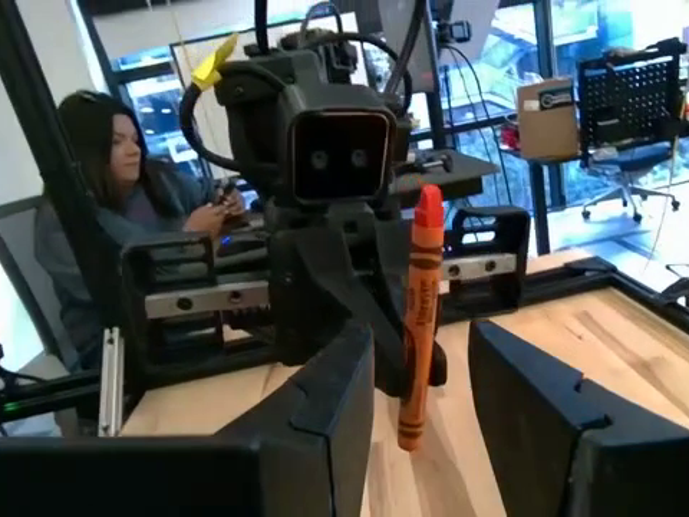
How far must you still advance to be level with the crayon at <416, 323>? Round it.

2 cm.

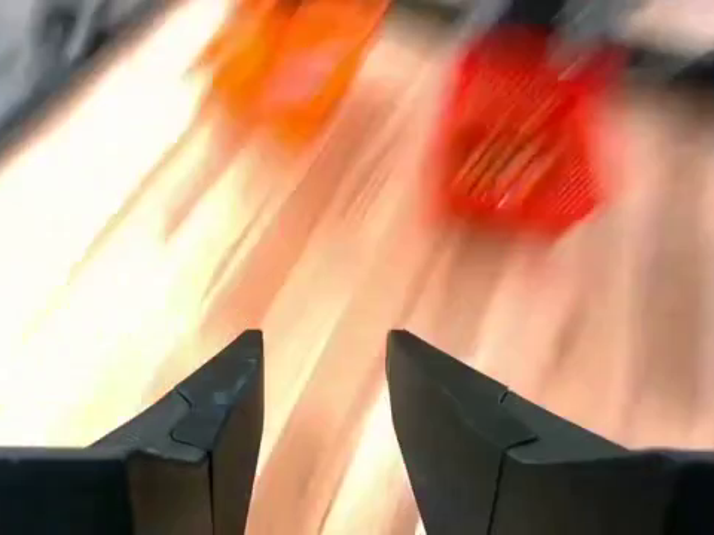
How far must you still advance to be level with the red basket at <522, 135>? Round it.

33 cm.

